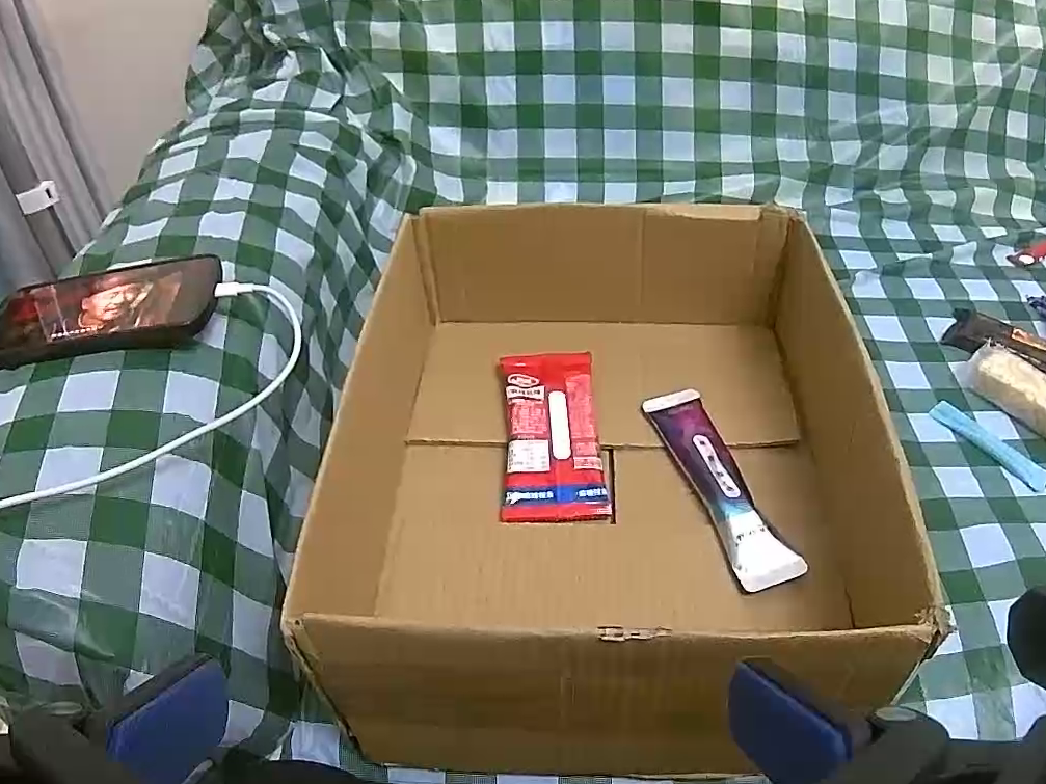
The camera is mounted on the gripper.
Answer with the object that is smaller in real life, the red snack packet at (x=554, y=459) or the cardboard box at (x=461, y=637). red snack packet
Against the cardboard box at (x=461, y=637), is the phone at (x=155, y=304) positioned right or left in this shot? left
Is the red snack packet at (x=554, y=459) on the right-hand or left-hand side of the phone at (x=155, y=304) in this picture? right
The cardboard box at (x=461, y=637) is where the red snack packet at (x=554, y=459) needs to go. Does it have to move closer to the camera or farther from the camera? closer
